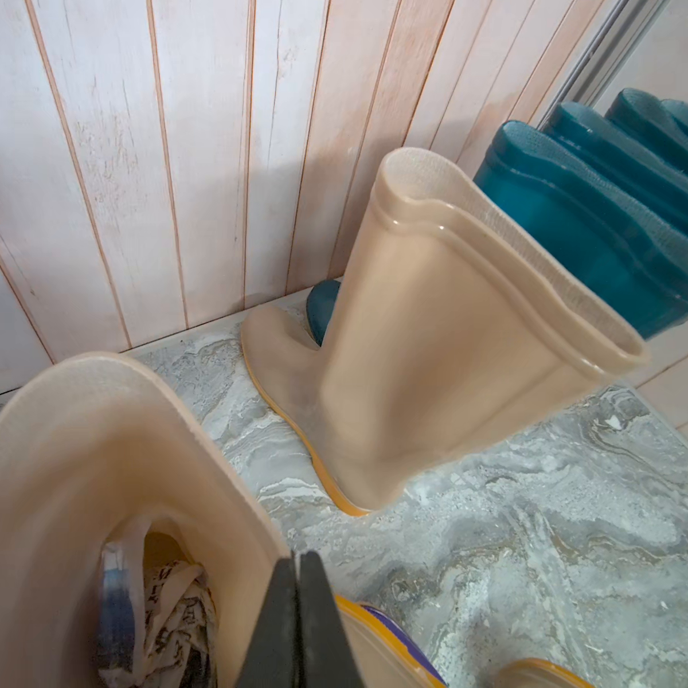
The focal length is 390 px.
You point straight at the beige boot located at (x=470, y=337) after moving 9.0 cm to the right and 0.3 cm up.
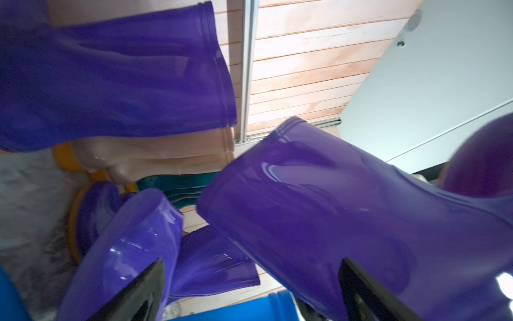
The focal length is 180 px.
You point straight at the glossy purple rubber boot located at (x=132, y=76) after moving 12.2 cm to the left and 8.0 cm up.
